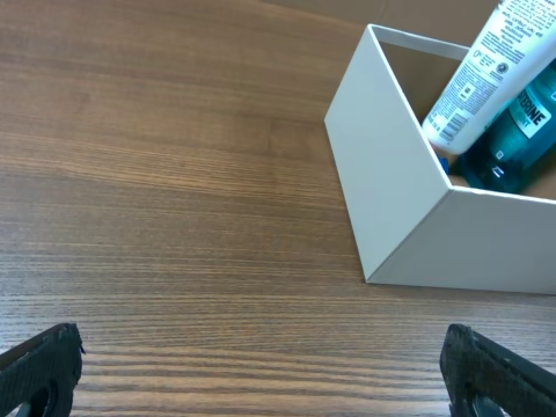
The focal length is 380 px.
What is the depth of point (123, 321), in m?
0.214
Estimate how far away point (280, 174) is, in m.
0.321
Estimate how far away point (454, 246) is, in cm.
23.4
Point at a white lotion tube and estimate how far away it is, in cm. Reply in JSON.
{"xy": [532, 27], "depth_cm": 27.2}
